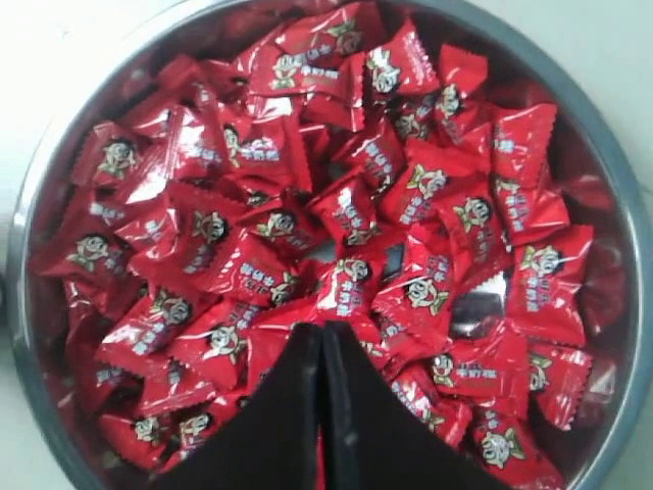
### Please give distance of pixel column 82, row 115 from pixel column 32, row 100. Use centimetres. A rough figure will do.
6 centimetres.

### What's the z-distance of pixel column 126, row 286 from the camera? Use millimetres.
207 millimetres.

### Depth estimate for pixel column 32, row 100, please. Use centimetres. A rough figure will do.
24 centimetres.

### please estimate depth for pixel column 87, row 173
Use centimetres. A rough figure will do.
21 centimetres.

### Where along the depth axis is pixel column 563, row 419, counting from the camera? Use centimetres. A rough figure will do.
18 centimetres.

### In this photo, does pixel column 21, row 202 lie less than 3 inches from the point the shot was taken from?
No.

